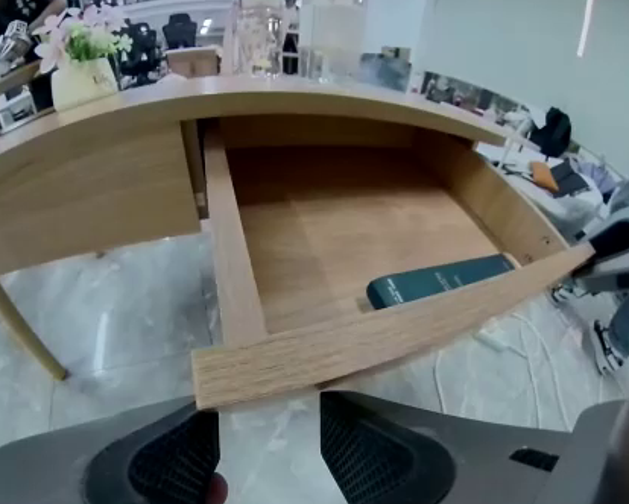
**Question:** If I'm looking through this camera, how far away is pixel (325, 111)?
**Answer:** 0.158 m

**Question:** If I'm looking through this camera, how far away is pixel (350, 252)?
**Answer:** 0.197 m

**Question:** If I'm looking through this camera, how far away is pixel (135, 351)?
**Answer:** 0.373 m

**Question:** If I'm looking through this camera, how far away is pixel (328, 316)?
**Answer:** 0.153 m

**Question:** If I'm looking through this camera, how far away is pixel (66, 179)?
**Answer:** 0.105 m

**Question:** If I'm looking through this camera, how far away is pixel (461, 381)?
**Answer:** 0.463 m

